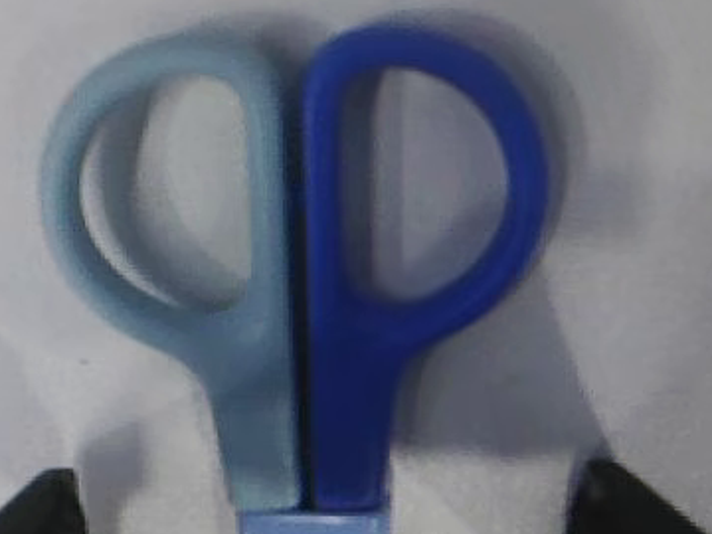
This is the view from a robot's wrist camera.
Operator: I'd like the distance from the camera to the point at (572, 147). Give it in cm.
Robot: 10.4 centimetres, roughly.
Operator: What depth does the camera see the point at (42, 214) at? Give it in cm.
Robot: Around 10.3 centimetres.
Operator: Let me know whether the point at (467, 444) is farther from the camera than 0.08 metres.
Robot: yep
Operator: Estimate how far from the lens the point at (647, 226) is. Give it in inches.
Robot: About 4.2 inches from the camera.
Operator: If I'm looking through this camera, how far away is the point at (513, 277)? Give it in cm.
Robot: About 10.6 centimetres.
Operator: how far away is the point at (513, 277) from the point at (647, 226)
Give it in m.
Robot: I'd say 0.016 metres.
